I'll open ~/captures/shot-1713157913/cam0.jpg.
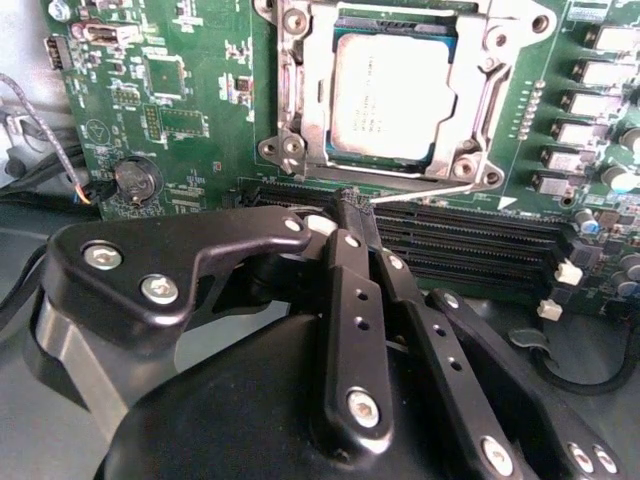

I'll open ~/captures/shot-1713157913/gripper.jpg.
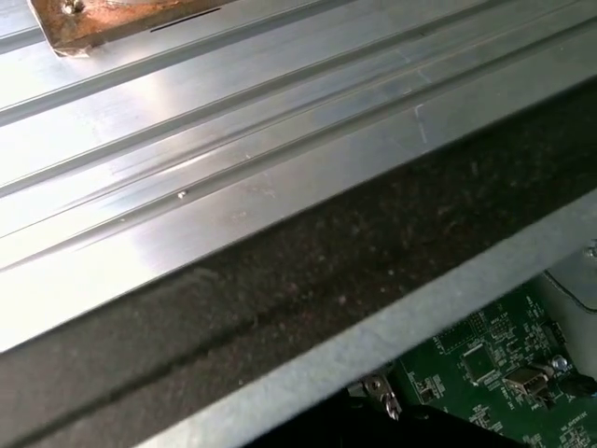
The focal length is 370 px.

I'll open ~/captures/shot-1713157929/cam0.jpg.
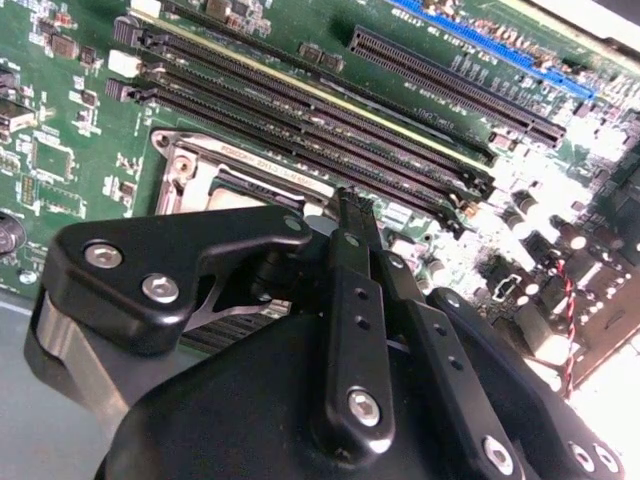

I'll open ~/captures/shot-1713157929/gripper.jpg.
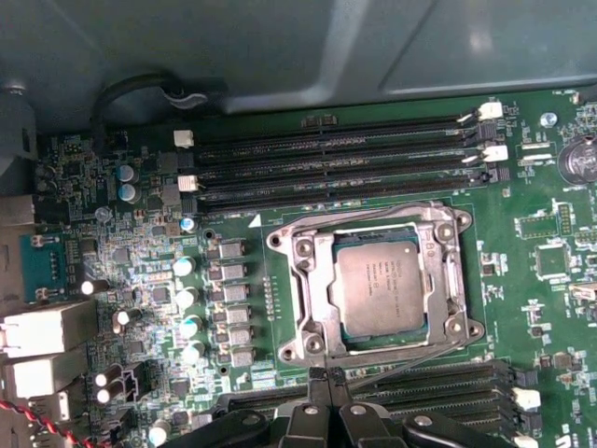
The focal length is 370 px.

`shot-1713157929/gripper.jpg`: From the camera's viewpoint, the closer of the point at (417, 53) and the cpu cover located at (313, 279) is the point at (417, 53).
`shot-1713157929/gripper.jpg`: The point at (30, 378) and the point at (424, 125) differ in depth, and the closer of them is the point at (30, 378).
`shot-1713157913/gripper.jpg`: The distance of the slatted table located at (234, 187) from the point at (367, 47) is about thirteen centimetres.
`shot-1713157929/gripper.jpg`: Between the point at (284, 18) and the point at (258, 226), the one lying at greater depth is the point at (258, 226).
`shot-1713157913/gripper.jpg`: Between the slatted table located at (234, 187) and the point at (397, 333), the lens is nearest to the point at (397, 333).
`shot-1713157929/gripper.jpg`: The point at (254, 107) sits eighteen centimetres from the camera.
